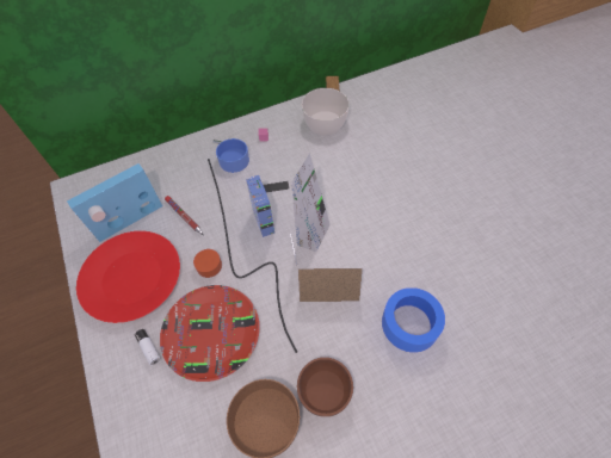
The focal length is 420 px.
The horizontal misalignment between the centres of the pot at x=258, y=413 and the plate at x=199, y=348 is 19.6 cm.
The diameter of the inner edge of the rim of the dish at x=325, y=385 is 8.9 cm.
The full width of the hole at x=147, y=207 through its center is 3.6 cm.
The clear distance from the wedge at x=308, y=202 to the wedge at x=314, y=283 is 8.6 cm.
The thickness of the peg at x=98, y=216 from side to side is 2.7 cm.
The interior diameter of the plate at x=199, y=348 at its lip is 18.1 cm.
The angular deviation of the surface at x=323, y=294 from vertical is 17 deg.
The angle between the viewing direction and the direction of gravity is 33 deg.
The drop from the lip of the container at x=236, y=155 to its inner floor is 3.1 cm.
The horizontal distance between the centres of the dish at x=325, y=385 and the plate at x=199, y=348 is 24.2 cm.
